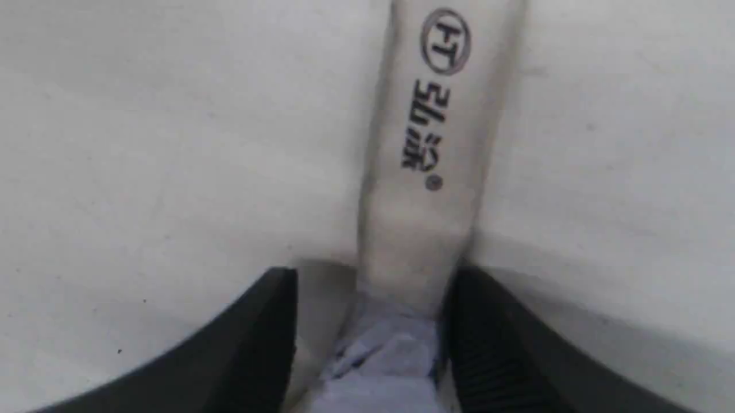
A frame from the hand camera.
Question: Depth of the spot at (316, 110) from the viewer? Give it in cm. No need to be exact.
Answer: 12

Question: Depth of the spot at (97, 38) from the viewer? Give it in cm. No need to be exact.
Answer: 12

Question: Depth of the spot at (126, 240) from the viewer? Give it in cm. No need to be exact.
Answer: 13

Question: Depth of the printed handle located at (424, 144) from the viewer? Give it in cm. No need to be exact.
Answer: 10

